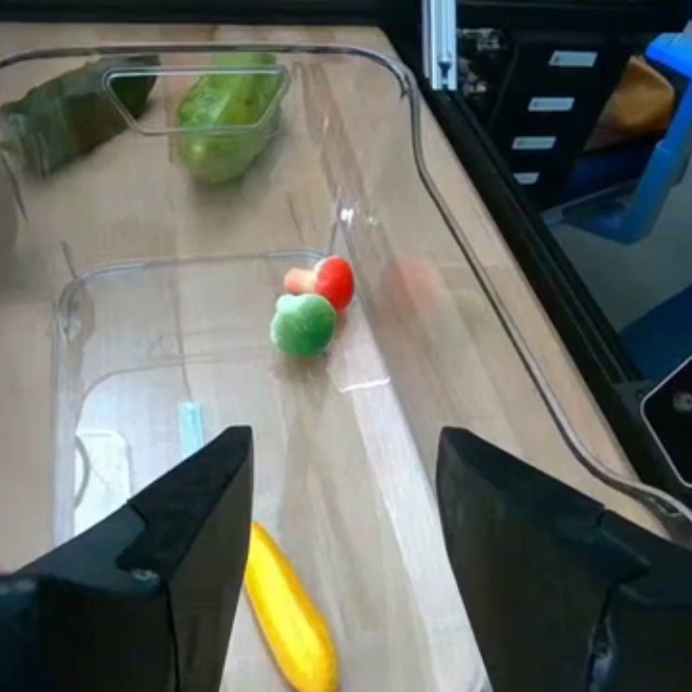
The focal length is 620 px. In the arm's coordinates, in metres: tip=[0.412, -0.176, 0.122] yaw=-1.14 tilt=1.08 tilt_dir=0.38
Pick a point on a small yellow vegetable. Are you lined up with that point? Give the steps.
Small yellow vegetable: at (293, 614)
Going straight down, the gripper lands at: (287, 662)
Gap right in the image: about 0.001 m
Gap up in the image: about 0.015 m
Image right, in the arm's axes = (cos(yaw), sin(yaw)) = (cos(-1.14), sin(-1.14)) = (0.418, -0.909)
Image up, in the arm's axes = (-sin(yaw), cos(yaw)) = (0.909, 0.418)
Move = gap right * image right + gap up * image up = 0.001 * (0.418, -0.909) + 0.015 * (0.909, 0.418) = (0.014, 0.005) m
New position = tip + move = (0.412, -0.176) + (0.014, 0.005) = (0.426, -0.171) m
Length of the move = sqrt(0.014^2 + 0.005^2) = 0.015 m
Lined up (within 0.02 m)? 0.015 < 0.02, so yes
